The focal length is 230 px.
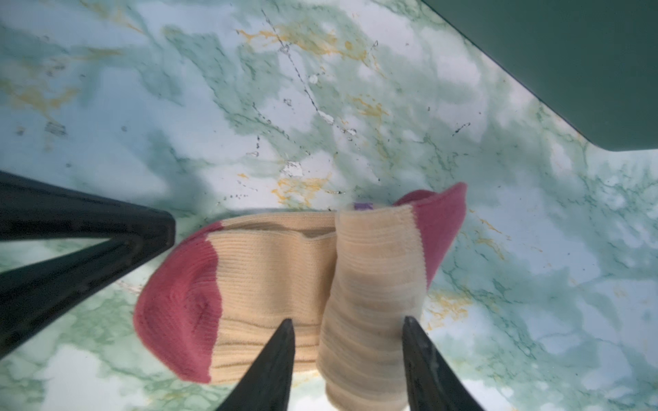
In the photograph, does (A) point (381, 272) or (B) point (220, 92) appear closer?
(A) point (381, 272)

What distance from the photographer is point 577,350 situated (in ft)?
0.565

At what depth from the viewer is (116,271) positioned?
0.303 ft

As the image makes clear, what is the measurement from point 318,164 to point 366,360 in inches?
3.85

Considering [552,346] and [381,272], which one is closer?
[381,272]

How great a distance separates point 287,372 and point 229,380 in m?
0.078

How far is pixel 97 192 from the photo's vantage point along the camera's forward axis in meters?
0.123

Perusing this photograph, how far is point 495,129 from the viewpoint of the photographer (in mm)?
156

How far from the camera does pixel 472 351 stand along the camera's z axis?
6.26 inches

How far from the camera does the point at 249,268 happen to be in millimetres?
123

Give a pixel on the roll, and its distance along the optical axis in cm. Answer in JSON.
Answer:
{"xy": [374, 278], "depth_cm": 9.8}

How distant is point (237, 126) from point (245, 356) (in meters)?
0.122

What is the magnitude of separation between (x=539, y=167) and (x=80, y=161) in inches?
11.01

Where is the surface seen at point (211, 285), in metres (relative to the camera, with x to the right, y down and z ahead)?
(-0.071, 0.042, 0.119)

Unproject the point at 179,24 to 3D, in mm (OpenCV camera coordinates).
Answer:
(-93, -90, 126)

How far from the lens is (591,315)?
0.568 ft

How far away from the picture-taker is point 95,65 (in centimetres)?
12.1

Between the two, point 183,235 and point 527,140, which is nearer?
point 183,235
